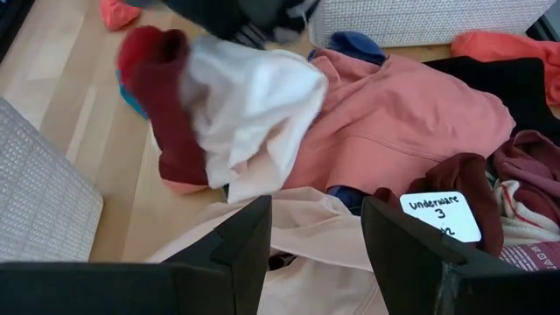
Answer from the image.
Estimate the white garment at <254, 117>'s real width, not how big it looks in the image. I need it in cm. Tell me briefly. Roughly 9.0cm.
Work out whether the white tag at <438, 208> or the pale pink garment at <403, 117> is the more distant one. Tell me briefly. Looks like the pale pink garment.
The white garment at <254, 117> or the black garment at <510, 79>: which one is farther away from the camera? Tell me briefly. I'd go with the black garment.
